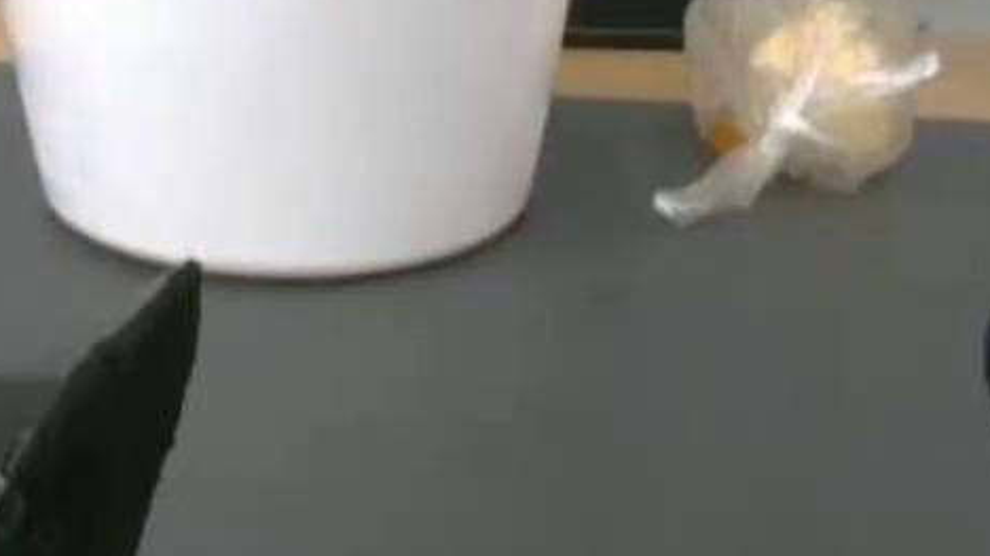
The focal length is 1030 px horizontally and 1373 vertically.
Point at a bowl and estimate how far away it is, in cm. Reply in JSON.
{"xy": [280, 70], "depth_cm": 29.8}
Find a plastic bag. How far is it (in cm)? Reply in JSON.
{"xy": [798, 83], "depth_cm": 42.9}
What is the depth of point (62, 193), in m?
0.342
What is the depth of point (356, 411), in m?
0.274
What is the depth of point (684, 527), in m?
0.243
